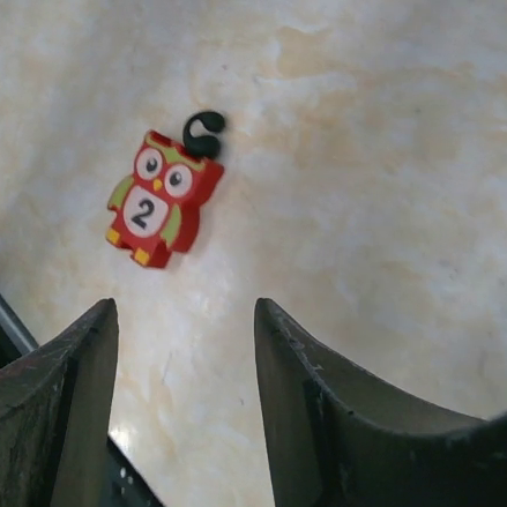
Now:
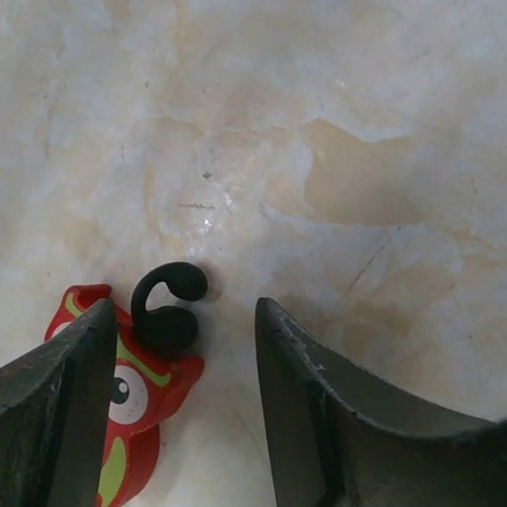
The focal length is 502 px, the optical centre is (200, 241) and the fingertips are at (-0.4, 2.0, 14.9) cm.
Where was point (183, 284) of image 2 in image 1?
[211, 121]
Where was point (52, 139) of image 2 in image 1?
[136, 63]
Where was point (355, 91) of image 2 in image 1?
[300, 8]
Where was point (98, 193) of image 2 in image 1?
[163, 88]
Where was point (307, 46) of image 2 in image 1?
out of view
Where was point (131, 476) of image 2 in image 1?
[183, 232]
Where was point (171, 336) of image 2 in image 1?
[205, 145]
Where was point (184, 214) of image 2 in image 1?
[212, 90]
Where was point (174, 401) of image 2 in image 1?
[208, 188]
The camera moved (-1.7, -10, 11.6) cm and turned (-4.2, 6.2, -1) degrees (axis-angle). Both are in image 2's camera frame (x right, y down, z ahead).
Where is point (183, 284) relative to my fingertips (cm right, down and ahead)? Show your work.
In image 1: (211, 121)
Lens distortion: small
Without the rotation = (211, 121) rotated by (4.2, -6.2, 1) degrees = (159, 81)
Disparity in y = 81 - 284 = -203 px
Pixels from centre = 81 - 241 = -160 px
Depth = (focal length · move down - pixels from centre · move ahead) / disparity = (502 · (-10) - (-160) · 11.6) / (-203) = (-5020 - (-1856)) / (-203) = -3164 / (-203) = 15.6 cm
Right of the camera = (x - centre x) · depth / focal length = (183 - 200) · 15.6 / 502 = -0.5 cm
Down from the camera = (y - centre y) · depth / focal length = (284 - 241) · 15.6 / 502 = 1.3 cm
Offset = (right, down, depth) - fingertips = (-0.5, 1.3, 15.6) - (-0.4, 2.0, 14.9) = (-0.1, -0.7, 0.7) cm
Would closing now pinch that exact spot? maybe
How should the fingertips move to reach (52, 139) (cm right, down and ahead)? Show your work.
In image 1: (136, 63)
Lens distortion: small
Without the rotation = (136, 63) rotated by (4.2, -6.2, 1) degrees = (81, 15)
Disparity in y = 15 - 139 = -124 px
Pixels from centre = 15 - 241 = -226 px
Depth = (focal length · move down - pixels from centre · move ahead) / disparity = (502 · (-10) - (-226) · 11.6) / (-124) = (-5020 - (-2621.6)) / (-124) = -2398.4 / (-124) = 19.3 cm
Right of the camera = (x - centre x) · depth / focal length = (52 - 200) · 19.3 / 502 = -5.7 cm
Down from the camera = (y - centre y) · depth / focal length = (139 - 241) · 19.3 / 502 = -3.9 cm
Offset = (right, down, depth) - fingertips = (-5.7, -3.9, 19.3) - (-0.4, 2.0, 14.9) = (-5.3, -5.9, 4.4) cm
Would closing now pinch that exact spot? no
